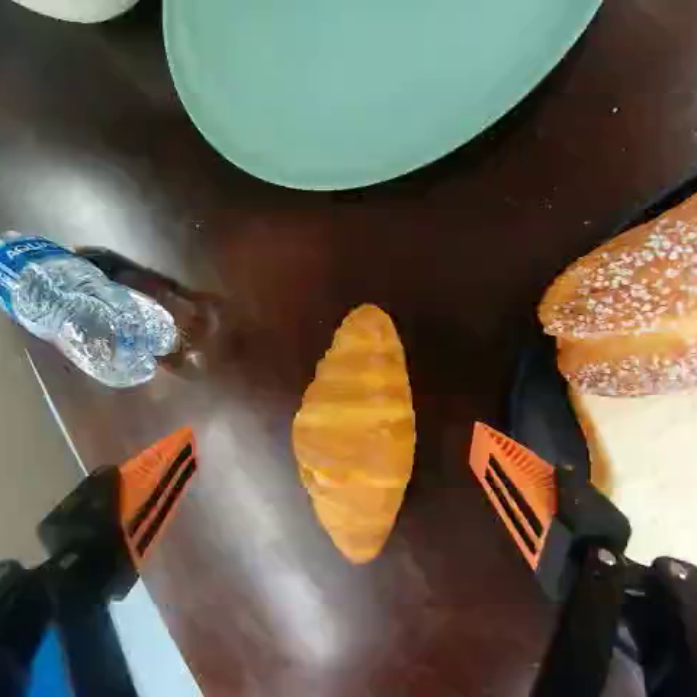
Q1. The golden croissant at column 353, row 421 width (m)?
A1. 0.063

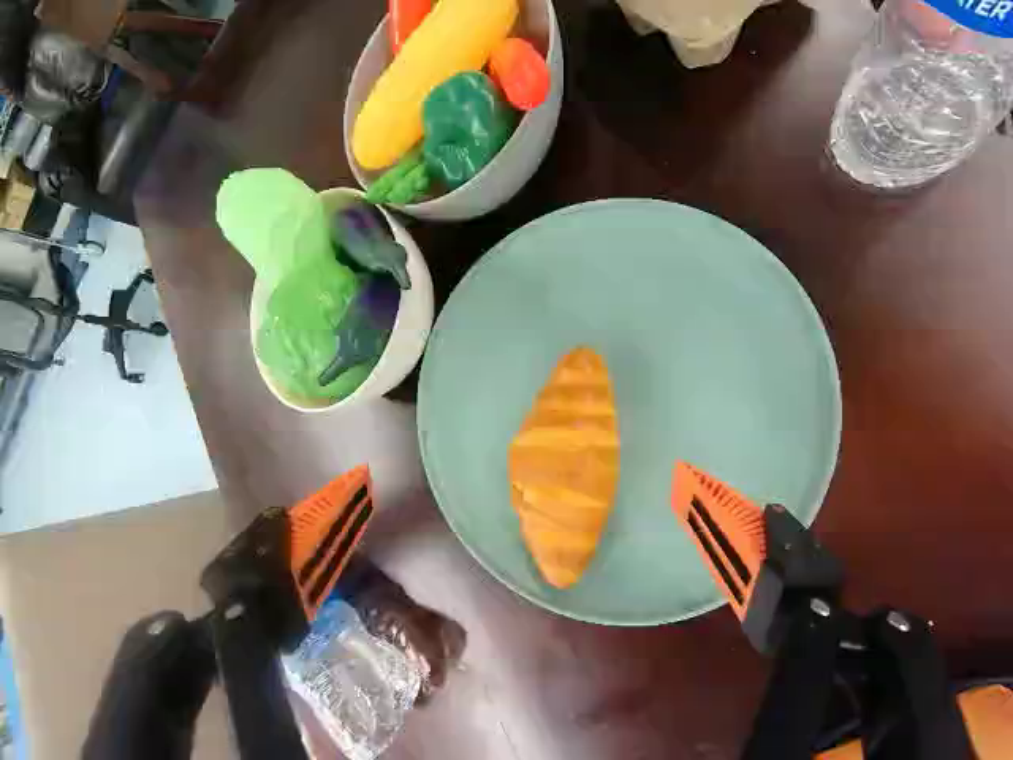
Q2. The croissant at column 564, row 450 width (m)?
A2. 0.063

